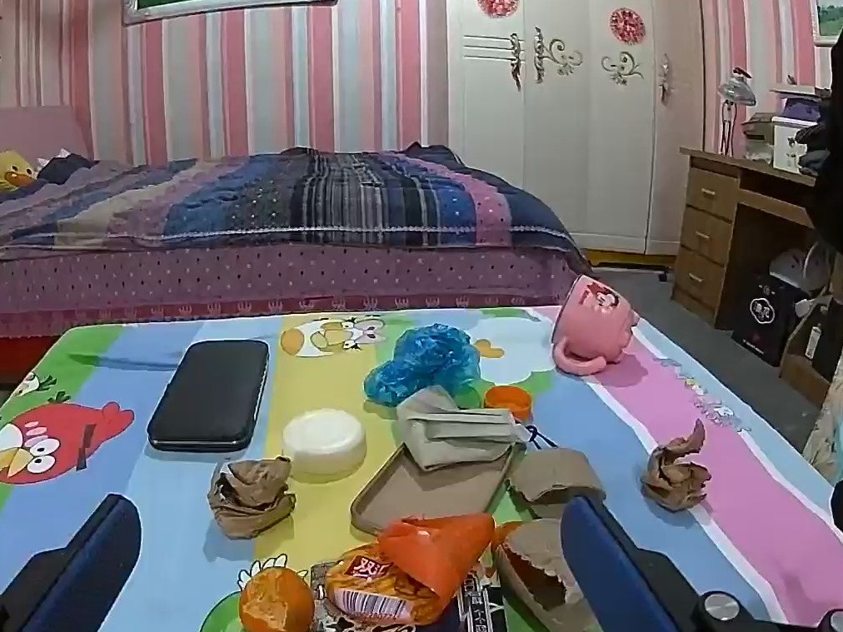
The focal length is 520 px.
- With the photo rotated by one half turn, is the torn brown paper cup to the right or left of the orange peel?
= left
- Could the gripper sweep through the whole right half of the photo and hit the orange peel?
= no
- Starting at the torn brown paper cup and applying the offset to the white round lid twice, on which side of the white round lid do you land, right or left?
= left
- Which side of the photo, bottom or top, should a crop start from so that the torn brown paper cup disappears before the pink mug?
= bottom
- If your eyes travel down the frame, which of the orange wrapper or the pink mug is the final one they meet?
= the orange wrapper
